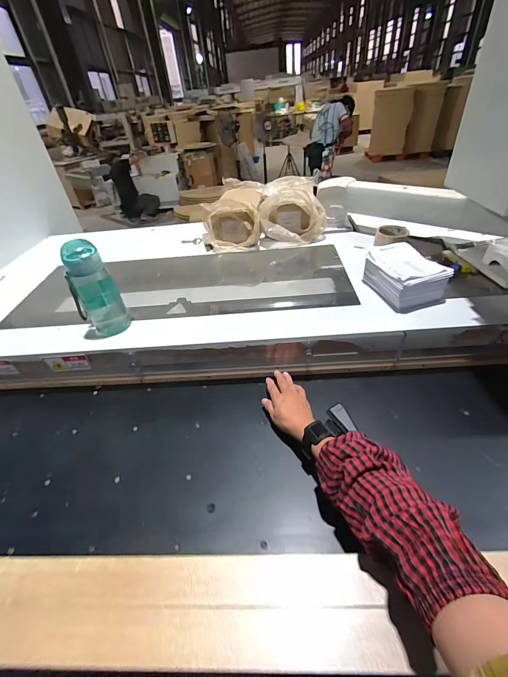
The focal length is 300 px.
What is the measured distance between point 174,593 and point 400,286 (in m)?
0.619

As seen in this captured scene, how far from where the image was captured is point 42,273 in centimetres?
96.7

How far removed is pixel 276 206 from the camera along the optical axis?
35.64 inches

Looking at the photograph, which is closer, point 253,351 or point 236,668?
point 236,668

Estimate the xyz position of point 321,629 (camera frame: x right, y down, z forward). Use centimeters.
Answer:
(7.5, 32.5, 33.8)

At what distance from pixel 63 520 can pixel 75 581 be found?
0.461 ft

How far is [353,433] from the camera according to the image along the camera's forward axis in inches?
17.48

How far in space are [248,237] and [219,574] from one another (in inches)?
32.59

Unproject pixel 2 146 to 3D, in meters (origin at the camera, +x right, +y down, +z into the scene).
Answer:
(-0.836, -0.637, 1.008)

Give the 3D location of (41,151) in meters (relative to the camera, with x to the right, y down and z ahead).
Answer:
(-0.809, -0.711, 1.156)

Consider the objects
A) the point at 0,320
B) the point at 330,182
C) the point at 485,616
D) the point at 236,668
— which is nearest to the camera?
the point at 485,616

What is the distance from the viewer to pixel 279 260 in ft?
3.264

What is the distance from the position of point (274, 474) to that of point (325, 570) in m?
0.157

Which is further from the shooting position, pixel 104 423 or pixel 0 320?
pixel 0 320

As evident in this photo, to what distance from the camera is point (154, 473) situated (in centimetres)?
53.7

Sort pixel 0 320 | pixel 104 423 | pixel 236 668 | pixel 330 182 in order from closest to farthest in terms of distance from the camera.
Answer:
1. pixel 236 668
2. pixel 104 423
3. pixel 0 320
4. pixel 330 182

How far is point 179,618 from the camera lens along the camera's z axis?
0.353 meters

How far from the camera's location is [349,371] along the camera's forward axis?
26.22 inches

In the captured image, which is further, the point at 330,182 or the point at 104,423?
the point at 330,182

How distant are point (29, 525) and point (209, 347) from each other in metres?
0.417

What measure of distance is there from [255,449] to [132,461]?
22.8cm

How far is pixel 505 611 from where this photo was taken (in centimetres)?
24.3

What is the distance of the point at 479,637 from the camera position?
0.235 metres
